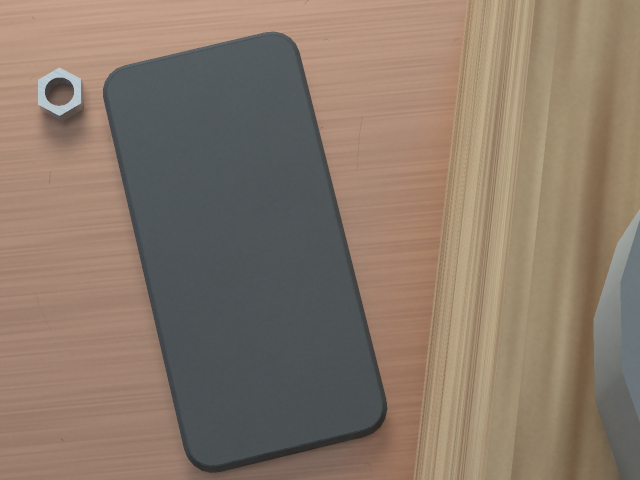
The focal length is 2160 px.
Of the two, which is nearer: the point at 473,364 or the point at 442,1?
the point at 473,364

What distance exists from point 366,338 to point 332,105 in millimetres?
90

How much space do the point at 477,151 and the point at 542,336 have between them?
19.0cm

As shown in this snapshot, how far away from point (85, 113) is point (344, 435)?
15.5 cm

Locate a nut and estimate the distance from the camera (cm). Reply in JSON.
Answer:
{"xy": [53, 81], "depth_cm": 80.1}

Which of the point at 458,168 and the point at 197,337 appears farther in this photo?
the point at 197,337

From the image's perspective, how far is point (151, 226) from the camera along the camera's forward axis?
78.7cm

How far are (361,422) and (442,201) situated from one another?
88mm

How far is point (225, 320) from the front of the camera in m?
0.780

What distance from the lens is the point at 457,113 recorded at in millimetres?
757

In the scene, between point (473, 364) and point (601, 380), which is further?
point (473, 364)

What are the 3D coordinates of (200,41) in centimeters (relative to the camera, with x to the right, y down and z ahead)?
(-4.5, -7.4, 81.0)

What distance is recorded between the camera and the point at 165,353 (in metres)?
0.778

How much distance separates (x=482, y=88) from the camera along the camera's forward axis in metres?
0.545

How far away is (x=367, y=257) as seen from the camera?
79.3cm

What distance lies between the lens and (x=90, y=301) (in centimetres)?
79.0

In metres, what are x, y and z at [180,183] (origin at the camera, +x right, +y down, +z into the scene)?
(-0.051, -0.021, 0.790)

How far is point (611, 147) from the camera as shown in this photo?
0.349 metres
